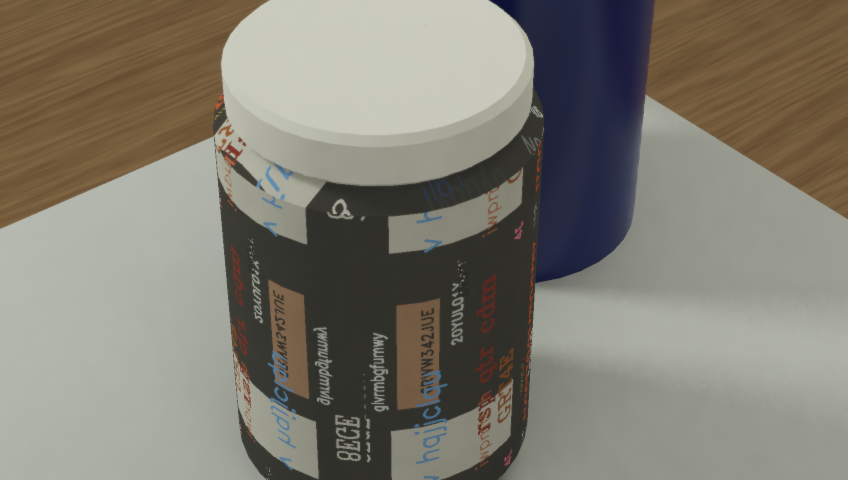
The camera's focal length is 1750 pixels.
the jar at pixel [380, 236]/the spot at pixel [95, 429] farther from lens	spot at pixel [95, 429]
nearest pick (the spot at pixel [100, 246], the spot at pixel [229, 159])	spot at pixel [229, 159]
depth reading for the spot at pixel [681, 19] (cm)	195
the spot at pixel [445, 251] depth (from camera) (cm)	43
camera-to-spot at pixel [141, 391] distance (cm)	53
